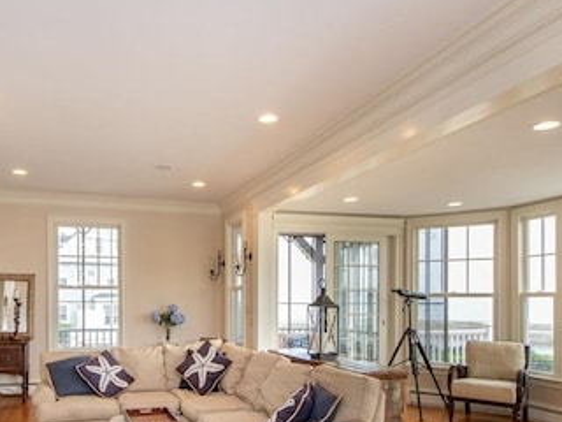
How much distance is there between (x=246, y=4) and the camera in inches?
98.2

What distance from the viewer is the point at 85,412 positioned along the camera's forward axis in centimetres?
407

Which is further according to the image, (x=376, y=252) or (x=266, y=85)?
(x=376, y=252)

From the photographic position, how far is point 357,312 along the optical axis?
24.3 ft

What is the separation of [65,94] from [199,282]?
14.8 feet

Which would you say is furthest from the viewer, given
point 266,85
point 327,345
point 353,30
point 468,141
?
point 327,345

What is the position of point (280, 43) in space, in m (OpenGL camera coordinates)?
(-0.02, 0.88, -2.89)

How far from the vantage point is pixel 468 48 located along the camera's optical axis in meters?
2.93

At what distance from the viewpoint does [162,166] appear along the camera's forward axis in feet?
17.7

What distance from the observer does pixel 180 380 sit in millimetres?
4839

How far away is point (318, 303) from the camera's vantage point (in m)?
4.90

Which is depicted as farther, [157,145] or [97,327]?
[97,327]

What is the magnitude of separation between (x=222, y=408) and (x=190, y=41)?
8.97 ft

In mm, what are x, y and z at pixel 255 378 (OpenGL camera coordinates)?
(-226, -1420, -4325)

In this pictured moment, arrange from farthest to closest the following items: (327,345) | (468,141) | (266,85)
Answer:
1. (327,345)
2. (468,141)
3. (266,85)

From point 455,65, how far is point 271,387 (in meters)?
2.55

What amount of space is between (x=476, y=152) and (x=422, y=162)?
0.44m

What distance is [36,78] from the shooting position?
3.13 m

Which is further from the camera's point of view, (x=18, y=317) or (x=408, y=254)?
(x=408, y=254)

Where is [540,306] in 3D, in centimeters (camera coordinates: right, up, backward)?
(294, -114, -645)

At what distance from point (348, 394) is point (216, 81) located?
83.4 inches

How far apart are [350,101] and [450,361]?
15.2ft

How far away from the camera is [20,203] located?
6674 mm
